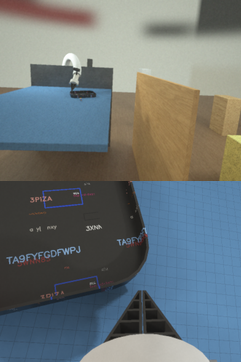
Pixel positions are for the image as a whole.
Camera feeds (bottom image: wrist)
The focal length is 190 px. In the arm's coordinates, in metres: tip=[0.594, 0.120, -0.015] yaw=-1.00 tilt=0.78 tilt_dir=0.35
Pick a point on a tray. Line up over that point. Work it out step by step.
Tray: at (38, 224)
Where the gripper would land if it went straight down: (137, 299)
Gap right in the picture ≈ -0.107 m
Gap up in the picture ≈ 0.078 m
Picture right, in the arm's axes = (cos(yaw), sin(yaw)) = (cos(-1.00), sin(-1.00)) = (0.540, -0.841)
Picture up, in the arm's axes = (-sin(yaw), cos(yaw)) = (0.841, 0.540)
Move = gap right × picture right + gap up × picture up = -0.107 × (0.540, -0.841) + 0.078 × (0.841, 0.540) = (0.008, 0.132) m
New position = tip + move = (0.594, 0.120) + (0.008, 0.132) = (0.602, 0.252) m
Length of the move = √(0.008² + 0.132²) = 0.132 m
Already lined up (within 0.02 m)? 0.132 ≥ 0.02, so no
